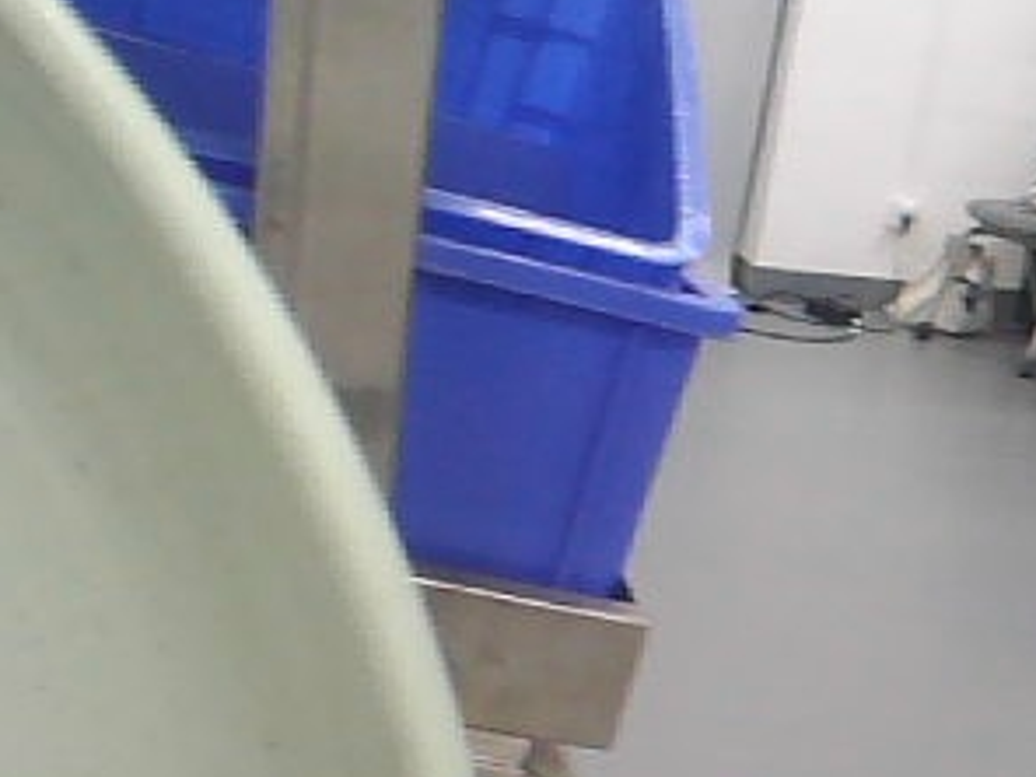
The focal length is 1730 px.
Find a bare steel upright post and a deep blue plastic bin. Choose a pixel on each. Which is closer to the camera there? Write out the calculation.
Bare steel upright post: at (362, 22), depth ≈ 61.9 cm
Deep blue plastic bin: at (547, 166), depth ≈ 101.9 cm
Depths: 61.9 < 101.9
Closer to the camera: bare steel upright post
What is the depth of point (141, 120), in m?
0.110
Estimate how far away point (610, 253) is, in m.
0.724
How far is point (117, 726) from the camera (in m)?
0.142
